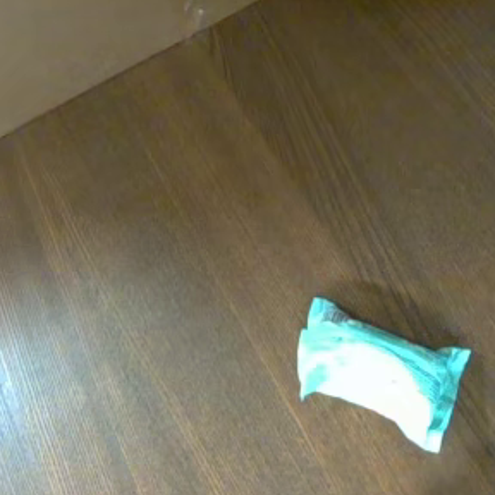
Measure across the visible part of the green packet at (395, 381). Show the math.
True size ≈ 11.4 cm
Endpoints: (298, 347), (453, 402)
Apparent size = sqrt((453 - 298)^2 + (402 - 347)^2) = 164 px
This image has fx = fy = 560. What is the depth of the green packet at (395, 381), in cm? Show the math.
Distance = focal length * true size / apparent size = 560 * 11.4 / 164 = 38.9 cm
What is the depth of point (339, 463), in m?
0.405
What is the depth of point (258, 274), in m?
0.462
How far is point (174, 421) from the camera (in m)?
0.428
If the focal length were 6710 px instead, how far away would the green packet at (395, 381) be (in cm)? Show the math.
Distance = focal length * true size / apparent size = 6710 * 11.4 / 164 = 466.4 cm
